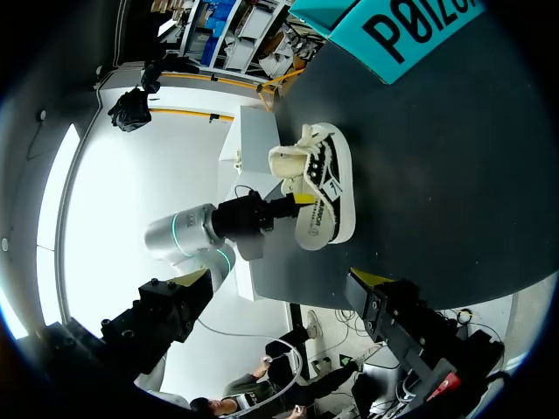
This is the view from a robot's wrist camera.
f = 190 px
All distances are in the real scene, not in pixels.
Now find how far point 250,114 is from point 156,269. 1.47 metres
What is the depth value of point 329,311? 1.37 metres
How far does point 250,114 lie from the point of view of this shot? 0.58 metres
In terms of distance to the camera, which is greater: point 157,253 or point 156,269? Point 156,269
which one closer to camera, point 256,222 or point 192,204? Point 256,222
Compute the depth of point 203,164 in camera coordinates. 1.72 metres
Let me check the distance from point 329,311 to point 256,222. 1.43 metres
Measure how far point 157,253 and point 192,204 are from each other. 1.37 metres
